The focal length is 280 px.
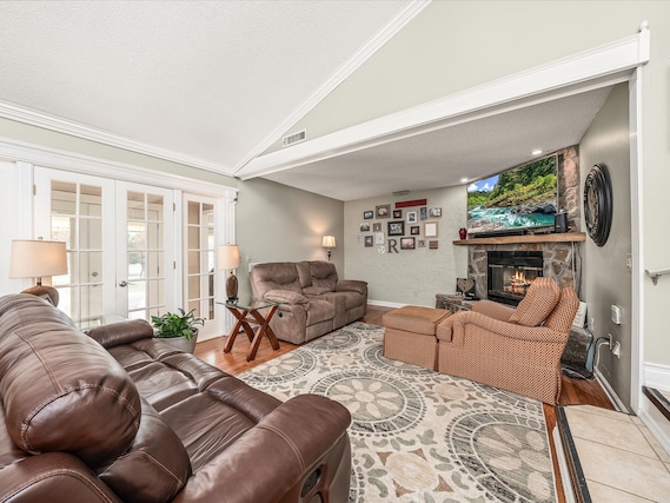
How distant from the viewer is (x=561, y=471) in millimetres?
1568

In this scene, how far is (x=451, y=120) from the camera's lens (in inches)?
99.8

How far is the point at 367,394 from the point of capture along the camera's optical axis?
2271 millimetres

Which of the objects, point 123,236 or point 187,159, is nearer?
point 123,236

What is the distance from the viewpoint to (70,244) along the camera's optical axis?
8.20 ft

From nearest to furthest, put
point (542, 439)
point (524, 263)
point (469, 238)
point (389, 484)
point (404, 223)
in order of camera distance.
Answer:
point (389, 484) → point (542, 439) → point (524, 263) → point (469, 238) → point (404, 223)

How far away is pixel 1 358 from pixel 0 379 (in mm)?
67

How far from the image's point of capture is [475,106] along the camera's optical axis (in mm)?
2328

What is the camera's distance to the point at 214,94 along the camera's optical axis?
276 cm

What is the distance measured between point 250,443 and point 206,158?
353 cm

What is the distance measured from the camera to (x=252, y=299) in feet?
13.5

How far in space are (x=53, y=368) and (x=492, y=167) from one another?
4.76 m

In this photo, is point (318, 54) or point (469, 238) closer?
point (318, 54)

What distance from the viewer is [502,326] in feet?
7.69

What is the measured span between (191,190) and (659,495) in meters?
4.30

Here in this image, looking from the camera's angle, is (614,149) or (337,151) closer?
(614,149)

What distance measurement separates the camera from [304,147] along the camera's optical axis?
332 cm

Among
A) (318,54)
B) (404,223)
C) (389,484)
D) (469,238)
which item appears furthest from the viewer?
(404,223)

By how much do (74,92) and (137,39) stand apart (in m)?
0.74

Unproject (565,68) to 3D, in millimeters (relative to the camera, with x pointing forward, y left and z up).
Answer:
(2046, -1584, 1261)

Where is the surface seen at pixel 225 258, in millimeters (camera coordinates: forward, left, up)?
(3479, 1403, -92)

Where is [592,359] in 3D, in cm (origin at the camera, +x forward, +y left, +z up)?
(268, -230, -98)

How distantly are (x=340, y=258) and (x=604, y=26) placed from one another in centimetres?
508
